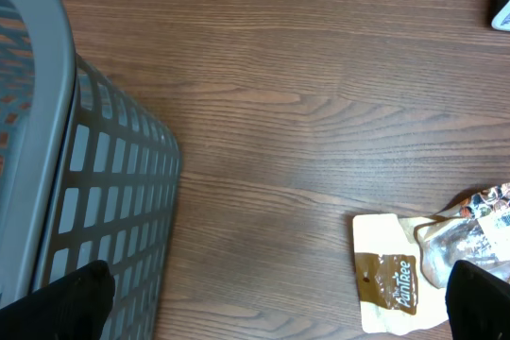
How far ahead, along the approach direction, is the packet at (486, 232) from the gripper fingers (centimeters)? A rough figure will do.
20cm from the fingertips.

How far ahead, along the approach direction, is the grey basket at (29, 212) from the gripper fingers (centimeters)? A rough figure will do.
4cm from the fingertips.

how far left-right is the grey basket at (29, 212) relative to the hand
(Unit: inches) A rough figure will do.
I'd say 4in left.

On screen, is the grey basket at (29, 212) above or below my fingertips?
In the 2D image, the grey basket at (29, 212) is above the fingertips.

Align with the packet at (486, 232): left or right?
Right.

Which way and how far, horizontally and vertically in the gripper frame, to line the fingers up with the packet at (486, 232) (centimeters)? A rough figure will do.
Go 24cm right and 14cm down.

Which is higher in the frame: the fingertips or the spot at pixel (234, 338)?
The fingertips are higher in the frame.

